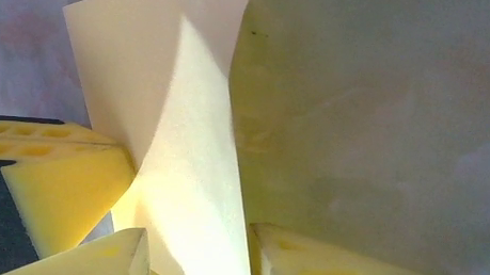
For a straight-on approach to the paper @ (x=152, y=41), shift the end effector 1.3 centimetres to the left and 3.2 centimetres up.
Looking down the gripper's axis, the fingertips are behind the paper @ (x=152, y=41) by 4.6 centimetres.
